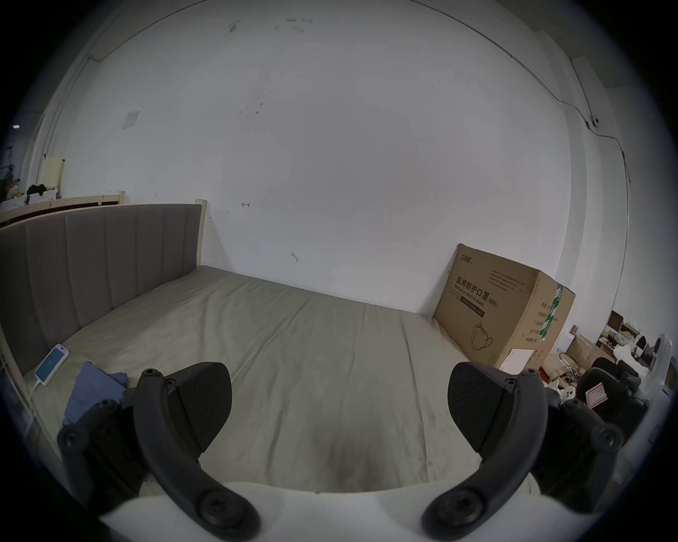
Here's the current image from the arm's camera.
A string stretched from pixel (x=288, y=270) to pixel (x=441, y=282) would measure 937 millimeters.
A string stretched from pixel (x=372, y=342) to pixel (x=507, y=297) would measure 622 millimeters.
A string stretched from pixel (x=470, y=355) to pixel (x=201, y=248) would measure 1580 millimeters.
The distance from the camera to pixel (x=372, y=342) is 756 millimeters.
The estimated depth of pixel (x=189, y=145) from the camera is 843 millimeters.
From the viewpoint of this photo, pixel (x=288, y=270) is 1094 millimeters away.
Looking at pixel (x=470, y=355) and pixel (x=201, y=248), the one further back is pixel (x=201, y=248).
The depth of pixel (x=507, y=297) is 661 millimeters.
